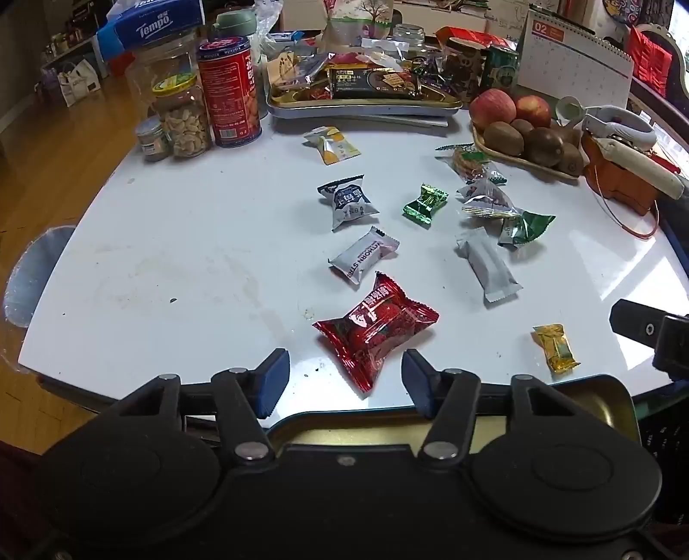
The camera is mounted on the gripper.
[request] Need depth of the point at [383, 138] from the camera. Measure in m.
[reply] I'd say 0.441 metres.
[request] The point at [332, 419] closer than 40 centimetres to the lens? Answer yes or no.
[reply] Yes.
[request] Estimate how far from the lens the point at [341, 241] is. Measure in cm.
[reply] 32.4 centimetres or so.
